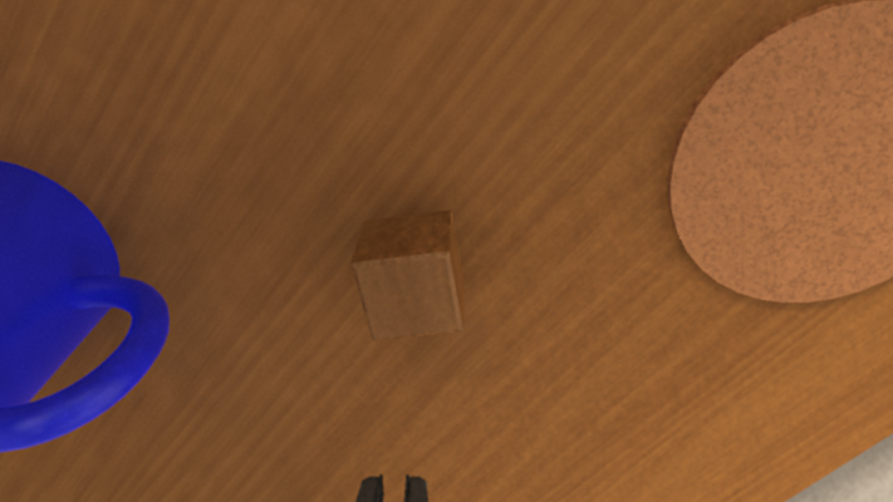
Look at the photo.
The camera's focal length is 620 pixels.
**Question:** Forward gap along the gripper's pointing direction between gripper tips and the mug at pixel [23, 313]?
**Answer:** 4.1 cm

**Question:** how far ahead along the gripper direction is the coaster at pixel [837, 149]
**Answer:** 7.8 cm

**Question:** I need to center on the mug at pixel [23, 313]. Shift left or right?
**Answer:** Left

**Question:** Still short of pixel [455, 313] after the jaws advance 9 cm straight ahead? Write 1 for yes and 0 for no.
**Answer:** 0

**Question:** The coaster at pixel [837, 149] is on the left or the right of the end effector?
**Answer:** Right

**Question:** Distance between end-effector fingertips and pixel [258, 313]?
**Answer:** 10.3 cm

